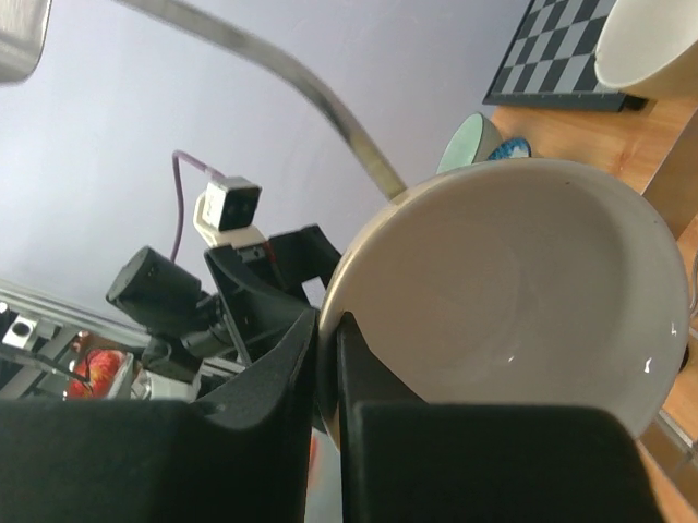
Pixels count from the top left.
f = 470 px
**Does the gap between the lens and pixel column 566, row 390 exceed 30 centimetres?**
No.

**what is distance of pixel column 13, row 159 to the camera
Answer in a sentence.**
The camera is 73.2 centimetres from pixel column 13, row 159.

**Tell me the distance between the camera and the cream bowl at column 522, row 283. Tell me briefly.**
Somewhere near 17.8 centimetres.

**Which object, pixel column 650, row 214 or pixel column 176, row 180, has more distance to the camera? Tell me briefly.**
pixel column 176, row 180

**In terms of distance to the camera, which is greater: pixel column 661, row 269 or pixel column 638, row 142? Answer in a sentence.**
Pixel column 638, row 142 is the more distant one.

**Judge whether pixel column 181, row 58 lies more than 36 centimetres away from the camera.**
Yes.

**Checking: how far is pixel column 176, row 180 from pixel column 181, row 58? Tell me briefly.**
~18.3 centimetres

